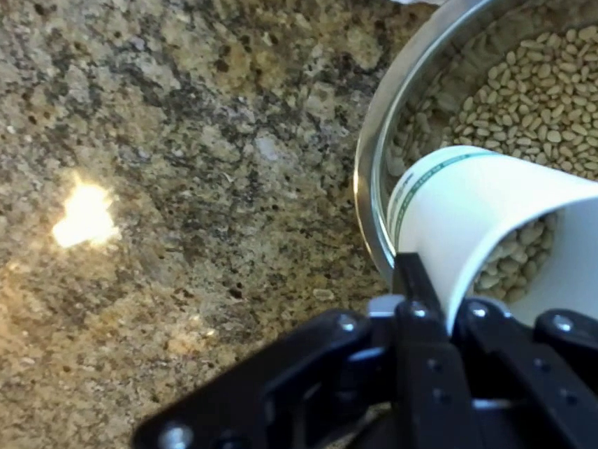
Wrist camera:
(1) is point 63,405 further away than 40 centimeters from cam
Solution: Yes
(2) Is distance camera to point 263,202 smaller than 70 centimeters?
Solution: Yes
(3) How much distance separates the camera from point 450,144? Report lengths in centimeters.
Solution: 32.1 centimeters
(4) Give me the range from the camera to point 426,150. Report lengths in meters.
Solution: 0.312 meters
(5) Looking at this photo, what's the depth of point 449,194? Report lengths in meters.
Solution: 0.163 meters
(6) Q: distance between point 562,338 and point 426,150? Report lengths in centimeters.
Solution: 21.3 centimeters
